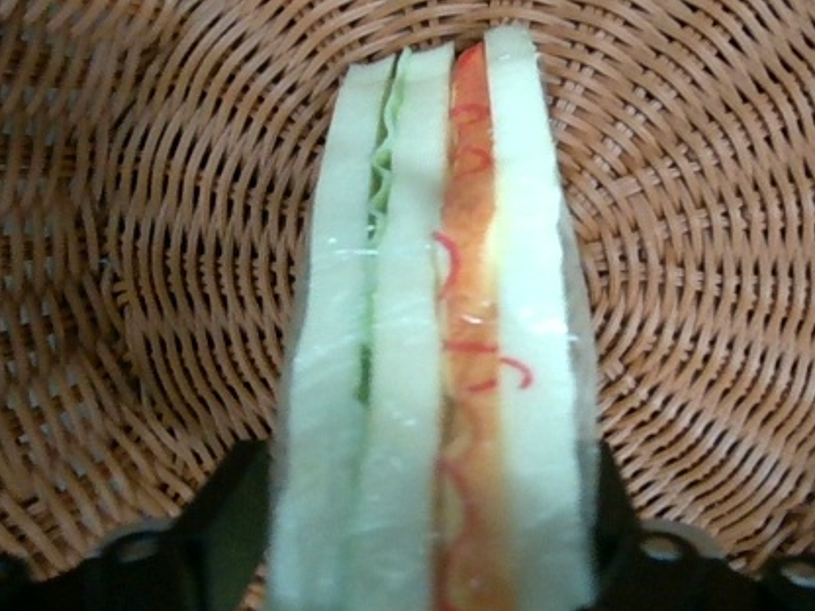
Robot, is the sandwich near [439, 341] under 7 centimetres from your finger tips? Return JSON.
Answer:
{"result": true}
